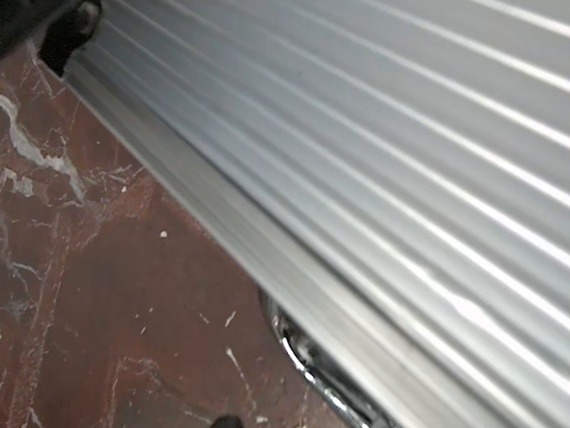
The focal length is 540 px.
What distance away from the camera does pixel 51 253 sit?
25.0cm

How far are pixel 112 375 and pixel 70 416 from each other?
3.2 cm

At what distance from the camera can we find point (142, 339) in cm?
20.2

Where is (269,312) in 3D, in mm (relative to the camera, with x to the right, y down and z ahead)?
(-4, 25, 163)

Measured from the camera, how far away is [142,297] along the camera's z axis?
204mm

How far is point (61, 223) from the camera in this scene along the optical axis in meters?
0.25

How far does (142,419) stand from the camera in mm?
199

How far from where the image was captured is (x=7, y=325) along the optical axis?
0.887 feet

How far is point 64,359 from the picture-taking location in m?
0.23

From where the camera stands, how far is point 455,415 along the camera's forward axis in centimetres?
9.2

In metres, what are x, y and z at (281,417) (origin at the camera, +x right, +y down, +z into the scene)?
(0.000, 0.051, 0.158)

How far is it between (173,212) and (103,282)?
0.153ft

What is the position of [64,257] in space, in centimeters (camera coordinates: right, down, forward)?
(-9.1, 1.5, 24.2)

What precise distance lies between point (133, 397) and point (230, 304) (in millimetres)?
56

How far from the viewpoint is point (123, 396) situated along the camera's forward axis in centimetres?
20.7
